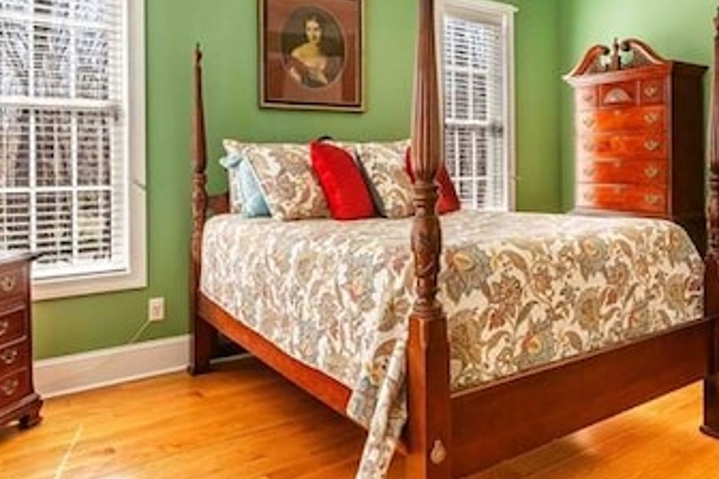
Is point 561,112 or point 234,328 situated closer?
point 234,328

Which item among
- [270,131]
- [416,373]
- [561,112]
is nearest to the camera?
[416,373]

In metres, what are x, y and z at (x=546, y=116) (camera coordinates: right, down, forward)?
(1.57, -1.03, 4.86)

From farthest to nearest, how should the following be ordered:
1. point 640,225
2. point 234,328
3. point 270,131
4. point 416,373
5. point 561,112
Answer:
point 561,112, point 270,131, point 234,328, point 640,225, point 416,373

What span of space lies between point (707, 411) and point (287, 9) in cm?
299

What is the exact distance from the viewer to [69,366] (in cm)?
328

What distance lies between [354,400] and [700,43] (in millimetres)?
3607

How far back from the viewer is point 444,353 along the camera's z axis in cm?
163

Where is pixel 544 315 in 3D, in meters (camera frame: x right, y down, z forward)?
(0.57, 0.23, 1.86)

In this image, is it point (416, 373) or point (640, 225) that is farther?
point (640, 225)

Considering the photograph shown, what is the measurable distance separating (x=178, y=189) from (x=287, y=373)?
1.49m

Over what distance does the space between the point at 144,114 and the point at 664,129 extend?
306 cm

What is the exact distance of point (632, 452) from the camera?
2.34m

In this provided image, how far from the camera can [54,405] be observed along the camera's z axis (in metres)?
3.14

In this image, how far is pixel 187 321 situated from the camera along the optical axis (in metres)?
3.56

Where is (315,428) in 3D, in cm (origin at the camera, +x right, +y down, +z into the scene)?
(-16, 78, 276)

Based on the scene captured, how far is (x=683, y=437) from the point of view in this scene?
2.42m

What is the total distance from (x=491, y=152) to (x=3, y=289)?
3234 mm

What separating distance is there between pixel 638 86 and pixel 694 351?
2.14m

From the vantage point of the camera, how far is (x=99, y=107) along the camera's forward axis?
127 inches

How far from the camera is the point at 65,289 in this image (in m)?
3.22

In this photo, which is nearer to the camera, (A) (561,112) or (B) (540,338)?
(B) (540,338)

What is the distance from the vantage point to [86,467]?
254cm
